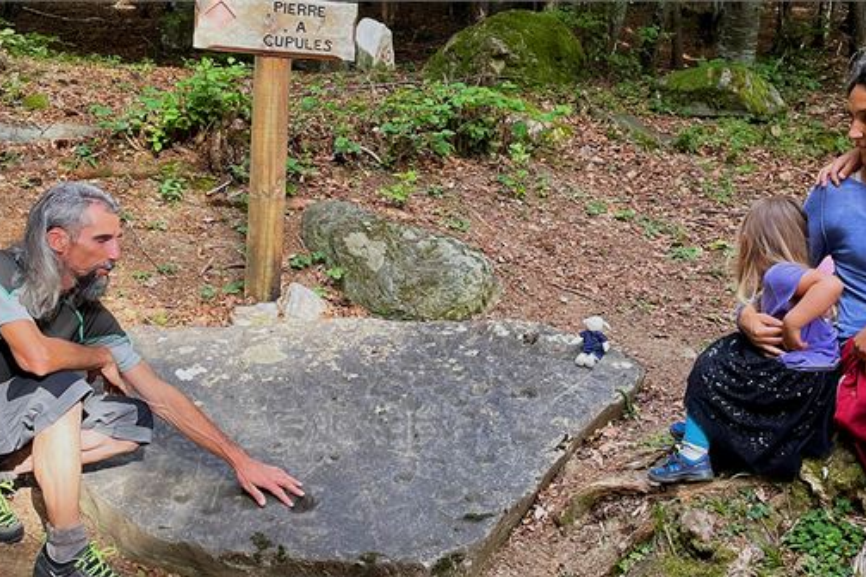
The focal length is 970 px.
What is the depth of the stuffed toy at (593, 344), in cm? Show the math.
Opposite edges: (597, 315), (589, 367)
Actual span: about 26.2 cm
Span in the image = sqrt((597 - 589)^2 + (367 - 315)^2) = 53 px
Distance from the camera = focal length * actual span / span in the image = 970 * 26.2 / 53 = 479.5 cm
